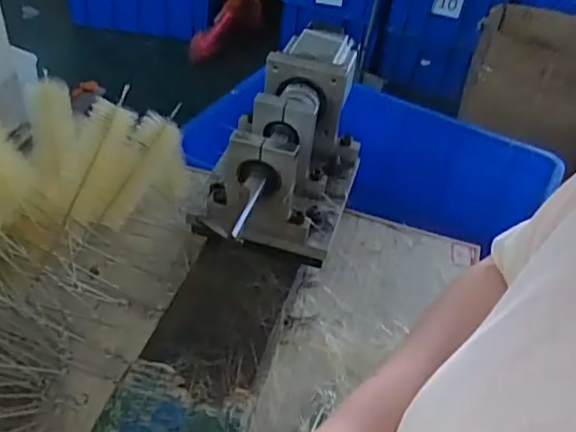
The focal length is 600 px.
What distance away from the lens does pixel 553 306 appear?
0.859 feet

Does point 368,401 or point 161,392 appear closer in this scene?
point 368,401

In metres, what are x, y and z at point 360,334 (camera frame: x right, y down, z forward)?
(0.073, 0.119, 0.605)

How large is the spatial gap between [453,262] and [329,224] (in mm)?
194

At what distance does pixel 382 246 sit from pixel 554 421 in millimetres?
488

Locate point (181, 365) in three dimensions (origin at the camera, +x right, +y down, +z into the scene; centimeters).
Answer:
(-8.9, 12.5, 50.4)

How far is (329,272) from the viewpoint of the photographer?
661 millimetres

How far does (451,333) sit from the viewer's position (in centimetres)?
38.4

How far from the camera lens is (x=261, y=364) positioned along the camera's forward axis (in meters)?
0.536

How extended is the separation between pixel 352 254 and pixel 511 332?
42.5cm

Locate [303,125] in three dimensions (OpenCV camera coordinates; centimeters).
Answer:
(1.5, -8.7, 57.5)

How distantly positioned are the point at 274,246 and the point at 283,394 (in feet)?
0.469

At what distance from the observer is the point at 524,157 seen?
1138mm

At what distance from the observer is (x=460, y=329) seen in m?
0.385

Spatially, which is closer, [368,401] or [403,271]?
[368,401]

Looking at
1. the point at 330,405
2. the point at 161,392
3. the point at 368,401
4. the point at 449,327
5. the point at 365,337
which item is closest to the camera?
the point at 368,401

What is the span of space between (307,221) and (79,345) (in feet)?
0.774

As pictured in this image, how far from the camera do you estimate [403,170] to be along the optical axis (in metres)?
1.113

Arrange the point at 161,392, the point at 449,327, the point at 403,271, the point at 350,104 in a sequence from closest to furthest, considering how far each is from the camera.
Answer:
the point at 449,327 < the point at 161,392 < the point at 403,271 < the point at 350,104

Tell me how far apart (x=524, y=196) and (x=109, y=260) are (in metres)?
0.853

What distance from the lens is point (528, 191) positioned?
1.165m

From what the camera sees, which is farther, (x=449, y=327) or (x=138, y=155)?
(x=138, y=155)

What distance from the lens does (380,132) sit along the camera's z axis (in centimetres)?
104.8
